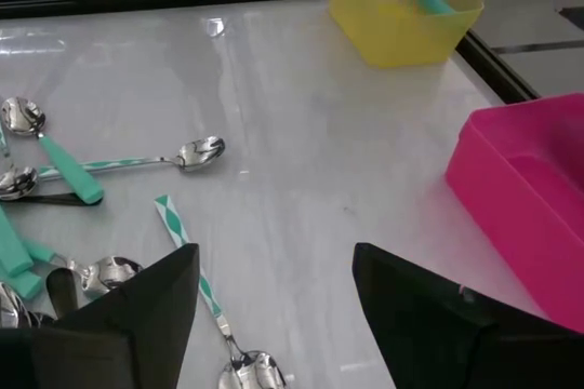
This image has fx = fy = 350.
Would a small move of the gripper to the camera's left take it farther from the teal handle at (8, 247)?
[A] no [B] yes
A
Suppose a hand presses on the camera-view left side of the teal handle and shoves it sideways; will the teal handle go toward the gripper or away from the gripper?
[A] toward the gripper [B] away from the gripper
A
